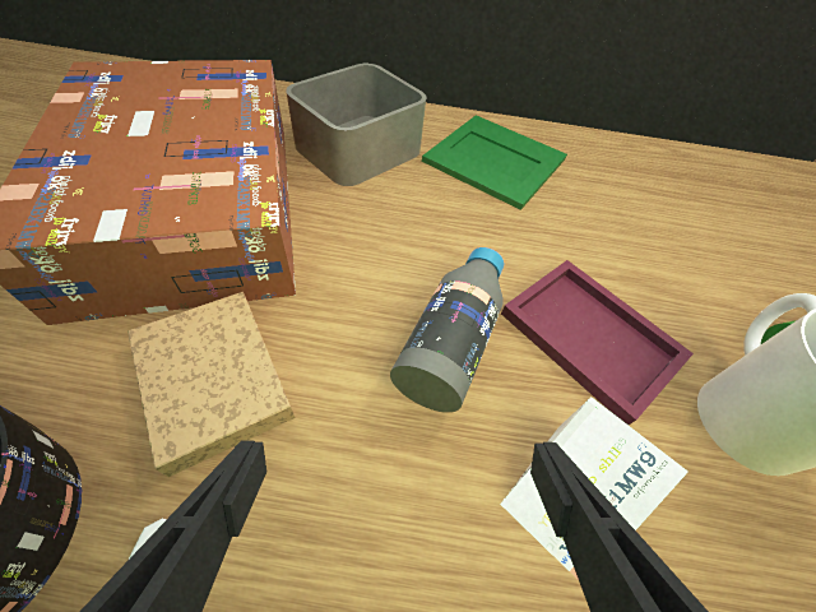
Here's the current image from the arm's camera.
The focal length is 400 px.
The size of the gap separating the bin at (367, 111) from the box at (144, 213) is 11 mm.
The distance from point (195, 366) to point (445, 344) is 167 mm.
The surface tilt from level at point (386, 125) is 89 degrees.
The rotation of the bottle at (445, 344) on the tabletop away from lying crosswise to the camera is 65 degrees.
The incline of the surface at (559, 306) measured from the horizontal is 0 degrees.
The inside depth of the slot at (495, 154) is 3 mm.
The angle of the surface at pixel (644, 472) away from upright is 54 degrees.
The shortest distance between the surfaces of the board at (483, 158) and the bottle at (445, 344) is 115 mm.
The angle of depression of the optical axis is 53 degrees.
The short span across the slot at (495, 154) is 51 mm.
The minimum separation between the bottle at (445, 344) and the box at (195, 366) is 67 mm.
